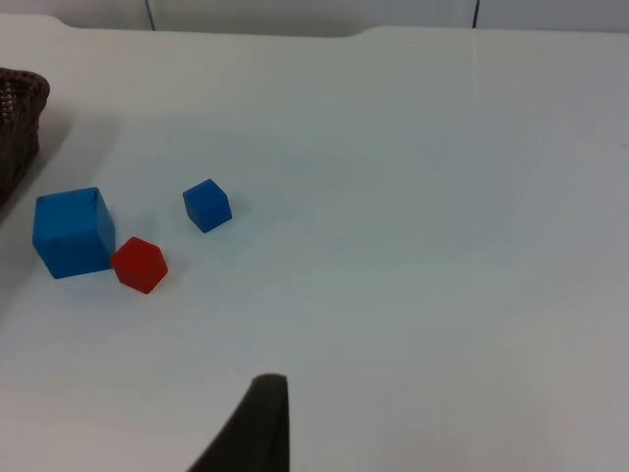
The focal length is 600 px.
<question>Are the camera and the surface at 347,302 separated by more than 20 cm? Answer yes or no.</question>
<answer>yes</answer>
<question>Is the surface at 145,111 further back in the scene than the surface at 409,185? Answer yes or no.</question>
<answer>yes</answer>
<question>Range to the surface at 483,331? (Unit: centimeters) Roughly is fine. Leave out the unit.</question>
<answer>45</answer>
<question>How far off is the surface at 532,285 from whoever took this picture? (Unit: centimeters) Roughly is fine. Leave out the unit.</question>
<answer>47</answer>
